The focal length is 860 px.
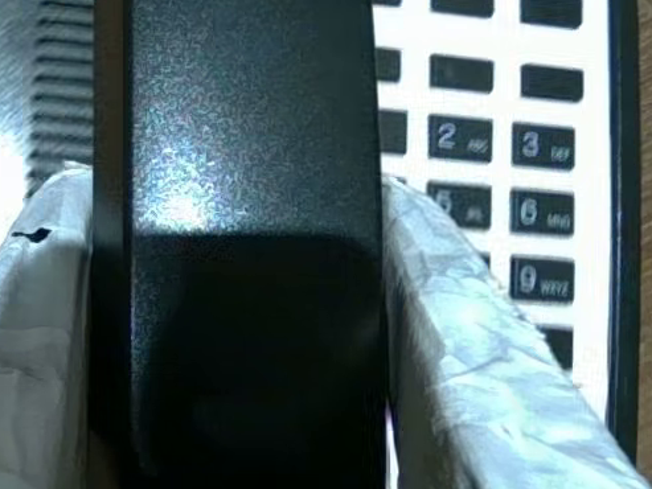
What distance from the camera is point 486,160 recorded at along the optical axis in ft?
0.682

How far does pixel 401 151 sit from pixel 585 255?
0.050m

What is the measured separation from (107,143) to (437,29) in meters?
0.127

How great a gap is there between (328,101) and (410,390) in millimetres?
34

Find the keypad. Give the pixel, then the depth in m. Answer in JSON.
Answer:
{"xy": [501, 136], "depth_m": 0.211}

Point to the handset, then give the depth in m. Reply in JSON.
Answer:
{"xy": [228, 20], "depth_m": 0.099}

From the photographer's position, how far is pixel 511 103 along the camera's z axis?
0.212 metres

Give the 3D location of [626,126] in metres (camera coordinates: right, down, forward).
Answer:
(0.068, -0.028, 0.219)

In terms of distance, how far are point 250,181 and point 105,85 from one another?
21 millimetres

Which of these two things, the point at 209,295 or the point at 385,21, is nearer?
the point at 209,295

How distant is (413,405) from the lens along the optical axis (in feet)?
0.286

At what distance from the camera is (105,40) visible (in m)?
0.099

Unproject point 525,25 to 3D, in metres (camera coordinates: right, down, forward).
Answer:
(0.045, -0.051, 0.215)

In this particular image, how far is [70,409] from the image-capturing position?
0.076m

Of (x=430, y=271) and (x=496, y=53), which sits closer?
(x=430, y=271)

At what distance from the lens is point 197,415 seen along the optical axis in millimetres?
89

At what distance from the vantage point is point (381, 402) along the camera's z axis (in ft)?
0.311

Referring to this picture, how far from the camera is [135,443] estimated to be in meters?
0.087
